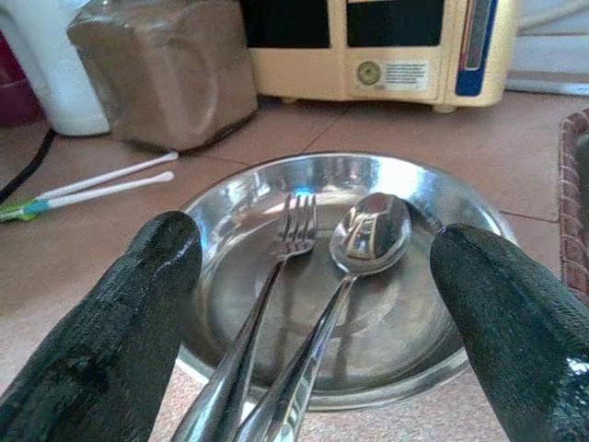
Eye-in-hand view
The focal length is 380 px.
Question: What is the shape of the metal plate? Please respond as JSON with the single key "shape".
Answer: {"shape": "round"}

Question: Is it point [344, 246] or point [571, 152] that's closer to the camera?
Answer: point [344, 246]

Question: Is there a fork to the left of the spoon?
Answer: Yes, there is a fork to the left of the spoon.

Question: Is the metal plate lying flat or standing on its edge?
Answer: The metal plate is lying flat.

Question: Determine whether the steel dish at [229, 198] or point [268, 314] is closer to the camera.
Answer: point [268, 314]

Question: does the spoon at [363, 236] sit further than 48 centimeters away from the lens
Yes or no?
Answer: no

